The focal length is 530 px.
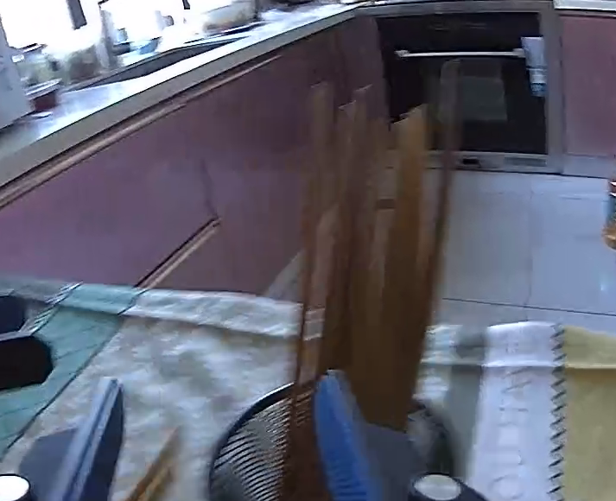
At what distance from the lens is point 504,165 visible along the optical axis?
92.31 inches

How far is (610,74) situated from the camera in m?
1.93

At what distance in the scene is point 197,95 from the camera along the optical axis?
1222 millimetres

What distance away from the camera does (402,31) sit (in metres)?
2.22

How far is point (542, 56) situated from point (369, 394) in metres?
2.26

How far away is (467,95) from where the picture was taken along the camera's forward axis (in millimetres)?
2256

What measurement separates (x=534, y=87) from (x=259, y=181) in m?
1.38

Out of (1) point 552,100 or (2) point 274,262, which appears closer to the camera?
(2) point 274,262

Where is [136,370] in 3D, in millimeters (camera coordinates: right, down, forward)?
(-126, 90, 373)

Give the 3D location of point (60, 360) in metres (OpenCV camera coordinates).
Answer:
(-0.201, 0.091, 0.395)

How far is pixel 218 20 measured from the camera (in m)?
2.01

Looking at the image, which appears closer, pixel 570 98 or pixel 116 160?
pixel 116 160

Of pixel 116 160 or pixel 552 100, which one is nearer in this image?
pixel 116 160

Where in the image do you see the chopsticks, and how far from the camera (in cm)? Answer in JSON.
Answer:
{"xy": [375, 267], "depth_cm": 19.5}

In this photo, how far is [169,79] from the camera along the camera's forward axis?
1114 millimetres

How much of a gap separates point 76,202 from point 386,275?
82.5cm

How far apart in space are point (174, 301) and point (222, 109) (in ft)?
3.24

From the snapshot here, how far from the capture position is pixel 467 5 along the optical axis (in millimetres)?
2034
